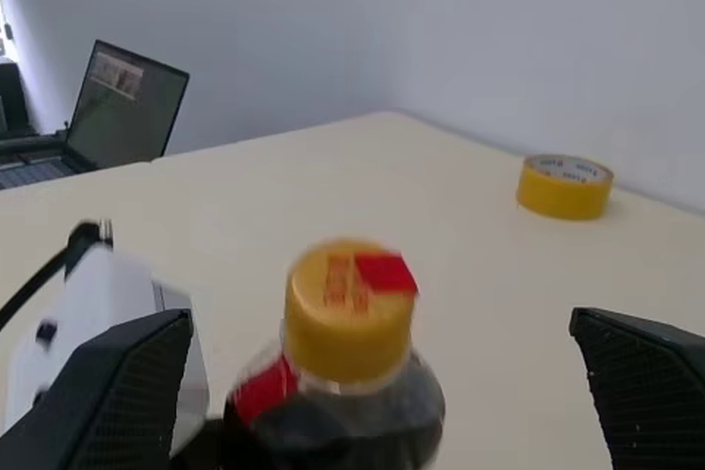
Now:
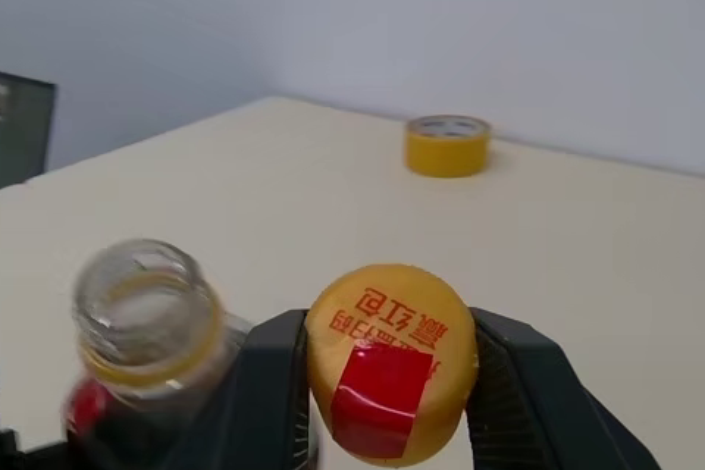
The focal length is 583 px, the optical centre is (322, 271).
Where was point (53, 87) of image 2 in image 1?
[187, 76]
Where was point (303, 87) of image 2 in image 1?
[421, 107]
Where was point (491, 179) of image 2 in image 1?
[606, 228]
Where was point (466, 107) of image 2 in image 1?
[588, 151]
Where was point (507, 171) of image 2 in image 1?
[624, 222]
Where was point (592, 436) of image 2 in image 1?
on the gripper
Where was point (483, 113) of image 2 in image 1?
[605, 159]
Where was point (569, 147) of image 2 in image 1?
[693, 207]
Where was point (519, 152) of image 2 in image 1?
[638, 204]
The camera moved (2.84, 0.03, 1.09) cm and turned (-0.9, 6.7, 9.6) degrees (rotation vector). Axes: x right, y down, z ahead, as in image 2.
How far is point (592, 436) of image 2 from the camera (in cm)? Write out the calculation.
Match in image 1: it moves with the camera, so can't triangulate
Estimated depth: about 6.5 cm
